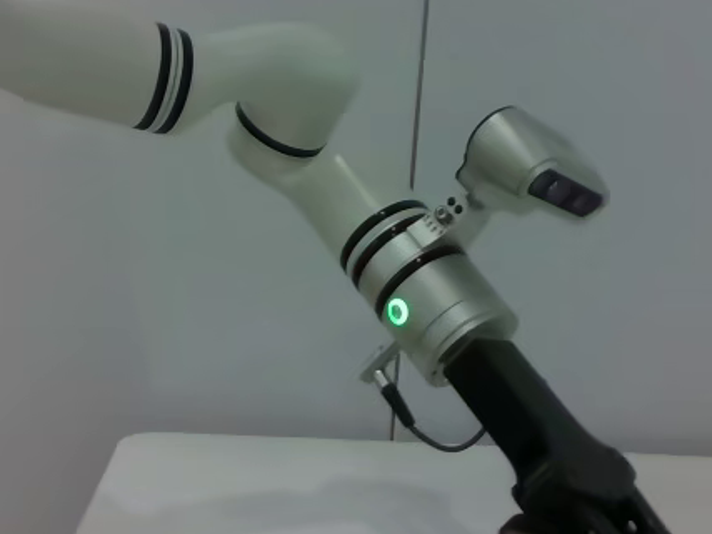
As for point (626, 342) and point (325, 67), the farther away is point (626, 342).
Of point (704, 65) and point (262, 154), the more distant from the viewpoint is point (704, 65).
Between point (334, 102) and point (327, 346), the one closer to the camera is point (334, 102).
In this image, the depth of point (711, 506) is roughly seventy-four centimetres.
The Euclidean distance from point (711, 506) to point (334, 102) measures forty-three centimetres.
